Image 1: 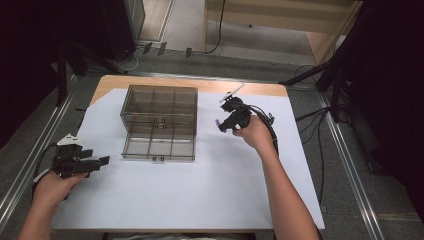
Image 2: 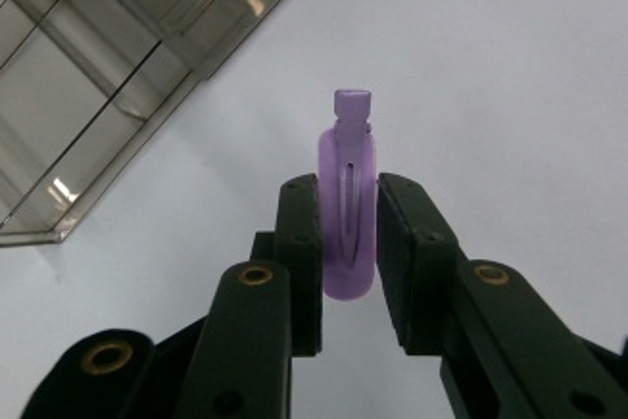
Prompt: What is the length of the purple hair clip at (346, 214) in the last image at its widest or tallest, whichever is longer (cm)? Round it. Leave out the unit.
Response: 5

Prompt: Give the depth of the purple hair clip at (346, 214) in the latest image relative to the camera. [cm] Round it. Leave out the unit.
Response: 10

